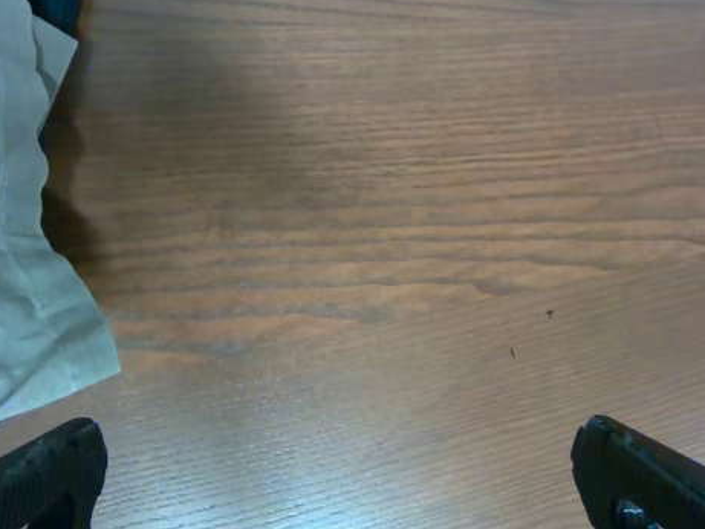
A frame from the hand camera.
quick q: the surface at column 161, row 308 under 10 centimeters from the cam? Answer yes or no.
No
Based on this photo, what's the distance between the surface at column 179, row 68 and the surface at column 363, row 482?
Looks like 260 millimeters.
